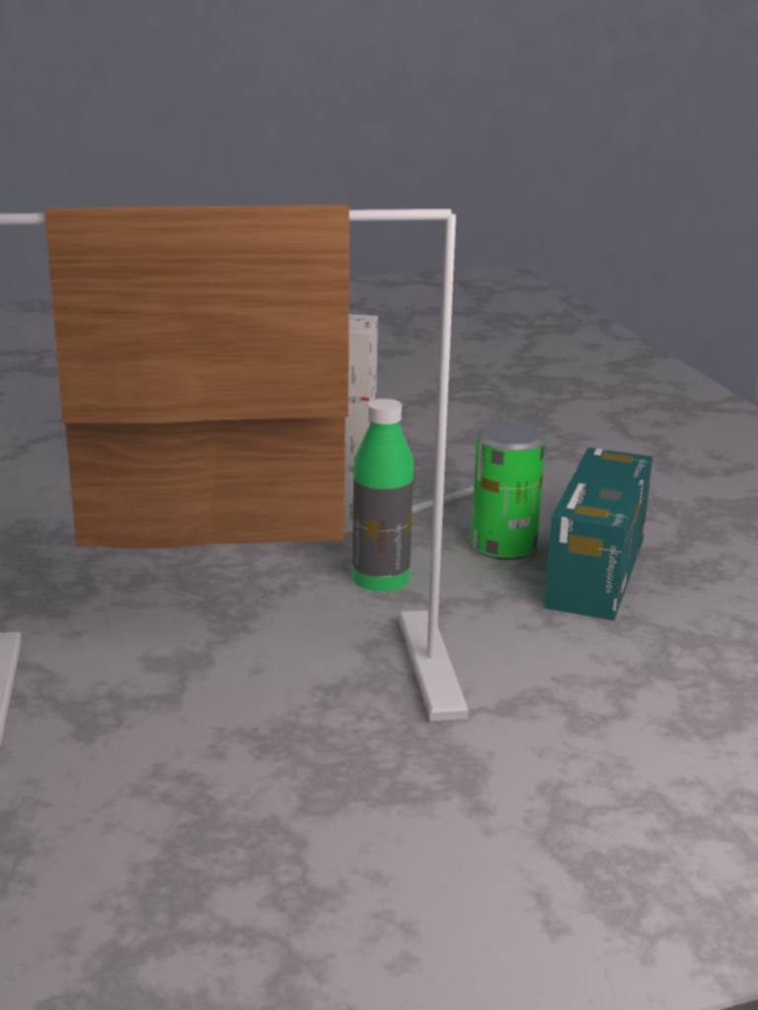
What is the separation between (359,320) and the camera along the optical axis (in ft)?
4.227

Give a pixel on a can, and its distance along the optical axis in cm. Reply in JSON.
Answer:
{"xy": [507, 490], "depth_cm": 125.8}

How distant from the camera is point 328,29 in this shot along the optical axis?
3.430 m

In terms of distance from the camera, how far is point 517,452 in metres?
1.242

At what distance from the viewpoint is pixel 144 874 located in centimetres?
86.8

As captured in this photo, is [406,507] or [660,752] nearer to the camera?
[660,752]

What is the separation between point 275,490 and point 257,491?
0.048 feet

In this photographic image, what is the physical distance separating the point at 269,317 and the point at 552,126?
9.317ft

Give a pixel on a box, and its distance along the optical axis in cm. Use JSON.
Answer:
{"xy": [597, 534], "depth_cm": 115.9}

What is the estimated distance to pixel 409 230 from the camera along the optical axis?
367.2cm

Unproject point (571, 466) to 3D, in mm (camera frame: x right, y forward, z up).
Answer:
(221, 1514, 45)

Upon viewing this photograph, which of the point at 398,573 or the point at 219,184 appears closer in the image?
the point at 398,573

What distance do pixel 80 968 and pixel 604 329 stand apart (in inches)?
56.07

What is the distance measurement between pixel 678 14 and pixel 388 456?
9.042 ft

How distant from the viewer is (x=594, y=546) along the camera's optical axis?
1.165 meters

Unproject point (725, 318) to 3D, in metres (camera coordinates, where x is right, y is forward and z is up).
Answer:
(1.017, 3.874, 0.548)

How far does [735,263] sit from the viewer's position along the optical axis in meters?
3.807

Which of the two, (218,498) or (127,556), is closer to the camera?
(218,498)

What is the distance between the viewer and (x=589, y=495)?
1208mm
